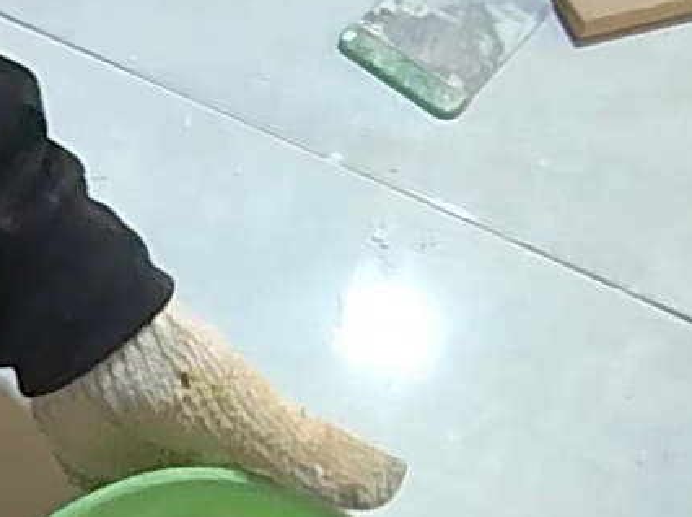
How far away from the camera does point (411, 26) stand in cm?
56.2

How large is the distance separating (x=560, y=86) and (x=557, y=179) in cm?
5.8

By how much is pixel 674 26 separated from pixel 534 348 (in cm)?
22.2

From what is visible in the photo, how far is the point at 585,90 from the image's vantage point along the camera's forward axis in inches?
21.73

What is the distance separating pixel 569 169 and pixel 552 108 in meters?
0.038

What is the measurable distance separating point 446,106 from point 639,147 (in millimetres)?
105

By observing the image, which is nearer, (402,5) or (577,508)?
(577,508)

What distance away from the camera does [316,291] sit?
50.1cm

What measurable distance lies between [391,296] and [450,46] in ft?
0.507

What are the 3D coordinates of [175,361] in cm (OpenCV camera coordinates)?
(-5.7, 3.4, 32.6)

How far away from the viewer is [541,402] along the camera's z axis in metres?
0.477

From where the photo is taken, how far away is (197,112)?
1.740 feet

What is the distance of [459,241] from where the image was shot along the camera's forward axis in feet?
1.668

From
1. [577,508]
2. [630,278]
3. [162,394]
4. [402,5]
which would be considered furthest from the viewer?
[402,5]

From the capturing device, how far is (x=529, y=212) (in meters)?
0.522

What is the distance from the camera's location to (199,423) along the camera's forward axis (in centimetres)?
32.4

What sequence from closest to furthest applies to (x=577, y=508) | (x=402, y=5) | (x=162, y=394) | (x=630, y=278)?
(x=162, y=394), (x=577, y=508), (x=630, y=278), (x=402, y=5)

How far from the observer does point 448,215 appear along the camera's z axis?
515mm

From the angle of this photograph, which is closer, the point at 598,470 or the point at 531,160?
the point at 598,470

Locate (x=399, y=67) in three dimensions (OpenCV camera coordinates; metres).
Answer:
(0.030, -0.107, 0.547)

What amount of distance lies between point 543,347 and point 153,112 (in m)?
0.239

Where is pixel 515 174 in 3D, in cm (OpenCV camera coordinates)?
(9.0, -4.5, 53.1)

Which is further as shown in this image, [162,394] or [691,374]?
[691,374]
